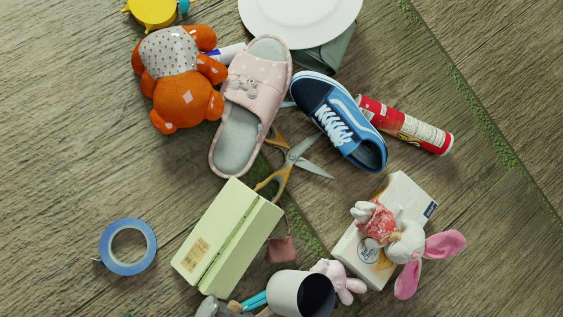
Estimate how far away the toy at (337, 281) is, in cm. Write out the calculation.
Edge pixels: (316, 262), (353, 299)
Actual span across the line of sight ≈ 9.6 cm
Span in the image = √((353 - 316)² + (299 - 262)²) = 52 px
Focal length ≈ 400 px
Distance from the camera = focal length · actual span / span in the image = 400 · 9.6 / 52 = 73.8 cm
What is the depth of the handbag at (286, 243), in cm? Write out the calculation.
Edge pixels: (284, 213), (296, 260)
Actual span across the line of sight ≈ 8.8 cm
Span in the image = √((296 - 284)² + (260 - 213)²) = 49 px
Distance from the camera = focal length · actual span / span in the image = 400 · 8.8 / 49 = 71.8 cm
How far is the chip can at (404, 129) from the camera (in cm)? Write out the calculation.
Edge pixels: (354, 100), (453, 143)
Actual span across the line of sight ≈ 21.7 cm
Span in the image = √((453 - 354)² + (143 - 100)²) = 108 px
Distance from the camera = focal length · actual span / span in the image = 400 · 21.7 / 108 = 80.4 cm
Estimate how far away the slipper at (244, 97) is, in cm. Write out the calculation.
Edge pixels: (277, 36), (214, 173)
Actual span across the line of sight ≈ 26.6 cm
Span in the image = √((277 - 214)² + (173 - 36)²) = 151 px
Distance from the camera = focal length · actual span / span in the image = 400 · 26.6 / 151 = 70.5 cm
